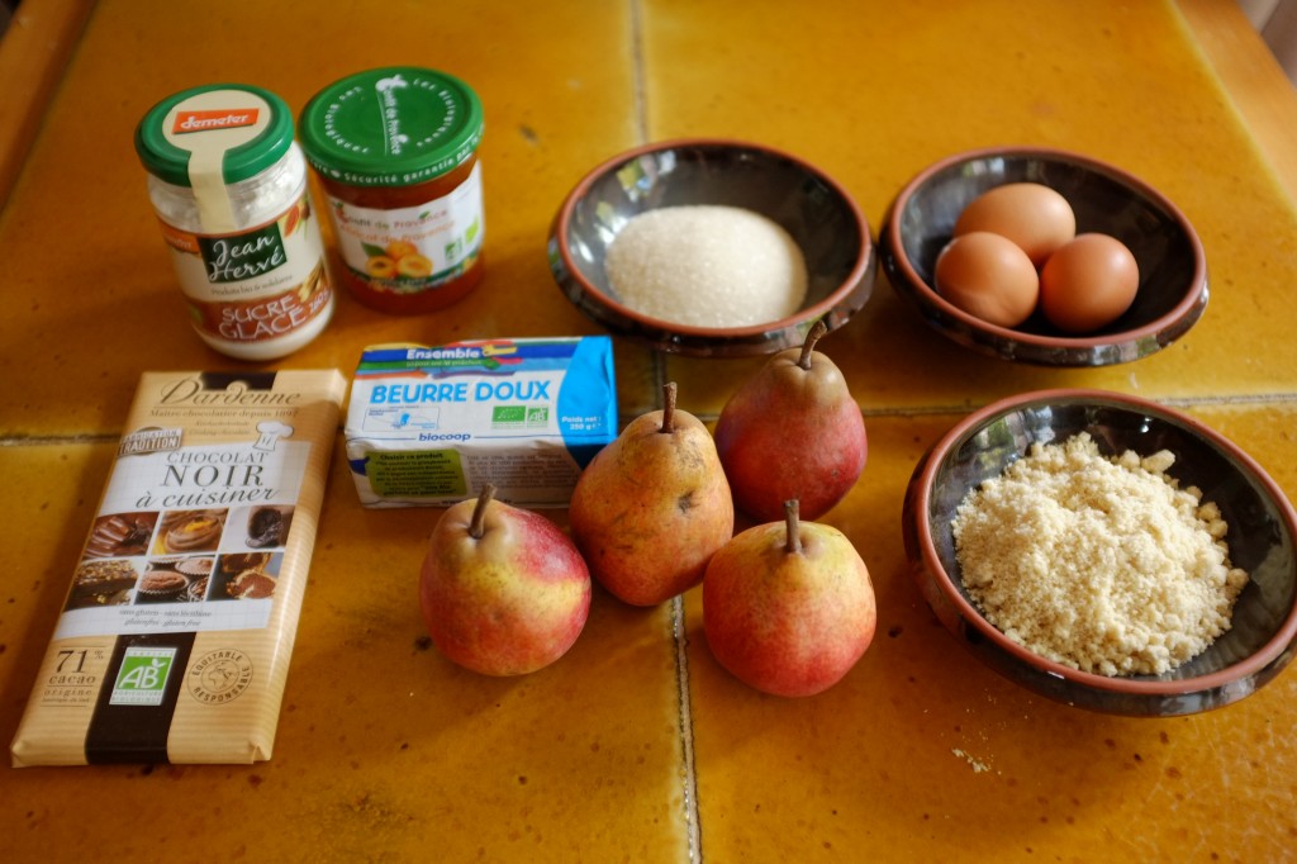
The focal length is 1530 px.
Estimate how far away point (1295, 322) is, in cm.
70.3
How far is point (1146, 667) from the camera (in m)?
0.546
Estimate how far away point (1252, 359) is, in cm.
68.5
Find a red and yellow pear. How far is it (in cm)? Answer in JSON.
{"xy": [654, 507], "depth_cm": 54.4}
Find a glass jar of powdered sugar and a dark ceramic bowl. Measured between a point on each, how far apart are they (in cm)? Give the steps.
Glass jar of powdered sugar: pixel (236, 219), depth ≈ 60.4 cm
Dark ceramic bowl: pixel (714, 185), depth ≈ 72.7 cm
Offset across the image ≈ 19.8 cm
Depth offset = 72.7 - 60.4 = 12.3 cm
Distance = √(offset across the image² + depth offset²) = √(19.8² + 12.3²) = 23.3 cm
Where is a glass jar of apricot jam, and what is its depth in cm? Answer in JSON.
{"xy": [399, 183], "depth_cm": 62.3}
